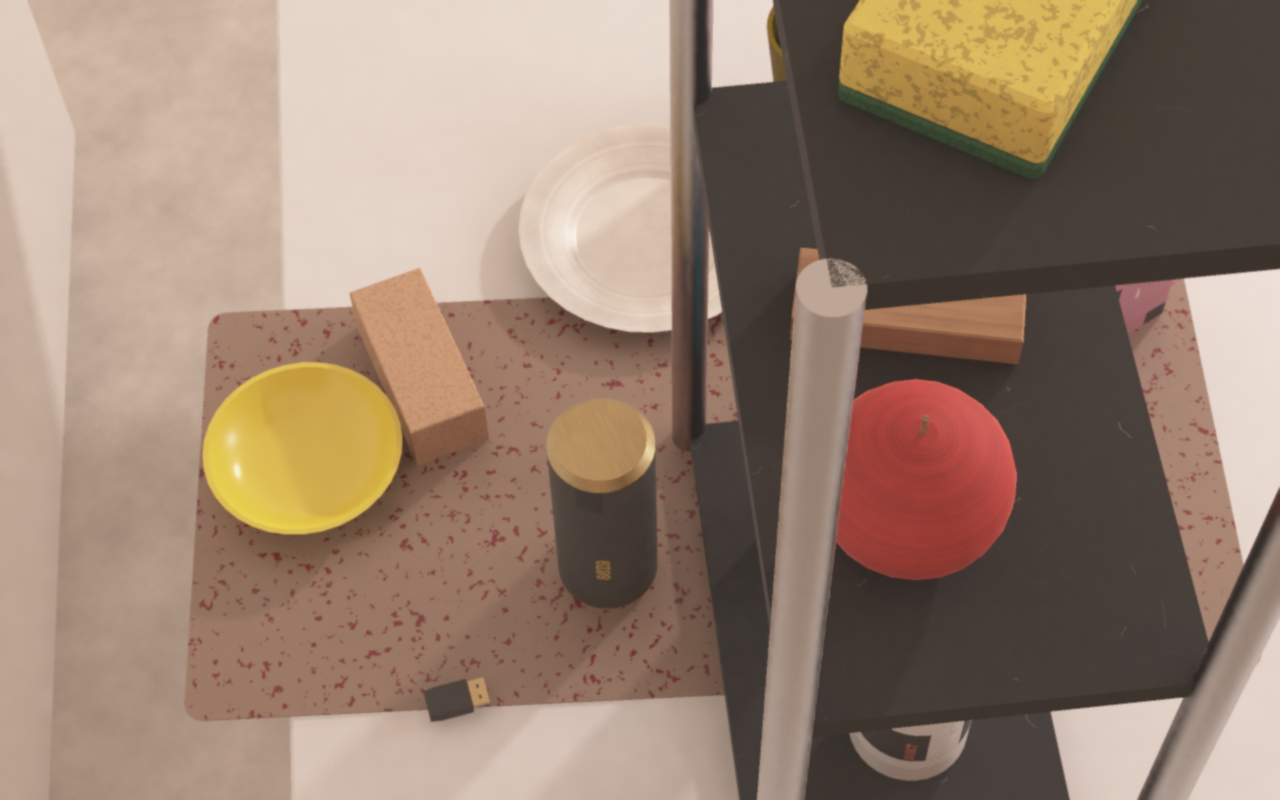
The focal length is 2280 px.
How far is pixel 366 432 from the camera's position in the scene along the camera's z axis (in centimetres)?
125.9

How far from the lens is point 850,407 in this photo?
2.114 ft

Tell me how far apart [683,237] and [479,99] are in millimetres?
344

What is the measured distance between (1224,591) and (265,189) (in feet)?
3.850

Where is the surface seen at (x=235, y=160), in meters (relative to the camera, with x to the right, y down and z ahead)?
(-0.381, -0.226, 2.151)

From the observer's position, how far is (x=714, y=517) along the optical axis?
4.010 ft

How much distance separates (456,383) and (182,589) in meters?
0.751

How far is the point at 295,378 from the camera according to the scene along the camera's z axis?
126.5cm

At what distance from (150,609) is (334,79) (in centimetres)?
66.4

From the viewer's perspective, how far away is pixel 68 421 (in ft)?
6.572

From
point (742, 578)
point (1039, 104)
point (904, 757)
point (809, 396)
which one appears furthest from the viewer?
point (742, 578)

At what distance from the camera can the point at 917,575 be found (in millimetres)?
847

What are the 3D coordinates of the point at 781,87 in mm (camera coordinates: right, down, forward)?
(62, -138, 1006)

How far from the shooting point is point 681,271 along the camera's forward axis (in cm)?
111.2

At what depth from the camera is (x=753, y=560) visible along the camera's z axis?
3.964 feet

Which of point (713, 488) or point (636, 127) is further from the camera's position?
point (636, 127)

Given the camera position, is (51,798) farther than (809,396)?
Yes
